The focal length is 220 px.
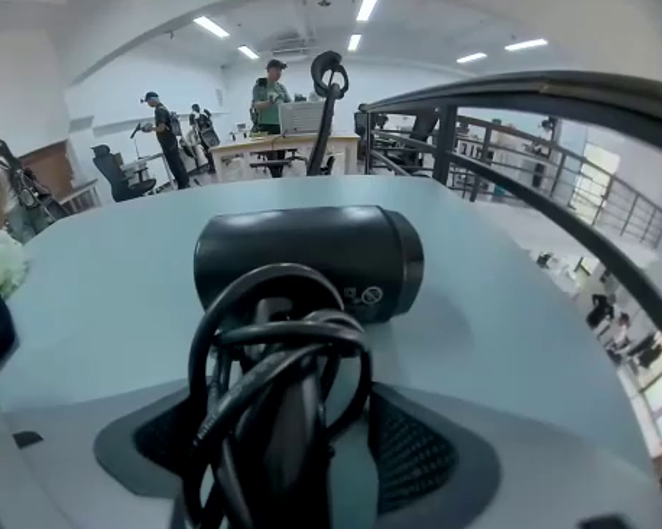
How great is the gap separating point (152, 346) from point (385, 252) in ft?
0.523

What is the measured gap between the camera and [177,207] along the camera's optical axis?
33.0 cm

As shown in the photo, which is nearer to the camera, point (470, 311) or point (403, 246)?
point (403, 246)

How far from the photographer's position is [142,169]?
2299 mm

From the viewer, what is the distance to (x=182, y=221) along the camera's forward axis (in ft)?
0.907

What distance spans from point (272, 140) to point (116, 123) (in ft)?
10.463

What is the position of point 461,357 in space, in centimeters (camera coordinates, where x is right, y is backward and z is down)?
(8.3, -12.3, 5.6)

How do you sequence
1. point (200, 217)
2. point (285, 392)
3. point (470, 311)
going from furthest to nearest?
point (200, 217), point (470, 311), point (285, 392)

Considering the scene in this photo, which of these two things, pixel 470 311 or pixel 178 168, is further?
pixel 178 168

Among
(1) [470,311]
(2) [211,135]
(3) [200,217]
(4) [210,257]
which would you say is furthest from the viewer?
(2) [211,135]

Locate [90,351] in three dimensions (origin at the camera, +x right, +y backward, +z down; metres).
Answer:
(-0.179, -0.096, 0.066)

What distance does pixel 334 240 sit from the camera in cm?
10.3

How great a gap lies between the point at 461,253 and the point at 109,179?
3438mm

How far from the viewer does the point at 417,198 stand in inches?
13.50

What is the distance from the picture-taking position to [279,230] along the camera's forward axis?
0.101 metres

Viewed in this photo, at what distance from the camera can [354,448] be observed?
82 mm

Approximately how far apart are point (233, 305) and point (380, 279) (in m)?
0.068

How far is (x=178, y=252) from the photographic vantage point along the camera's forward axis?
0.209 m

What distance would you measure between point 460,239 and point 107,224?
0.591 meters

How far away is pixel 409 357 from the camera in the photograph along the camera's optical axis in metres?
0.123

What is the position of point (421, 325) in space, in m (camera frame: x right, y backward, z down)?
(0.062, -0.143, 0.040)

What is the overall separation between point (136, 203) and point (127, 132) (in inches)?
157.86

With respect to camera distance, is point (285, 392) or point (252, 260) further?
point (252, 260)
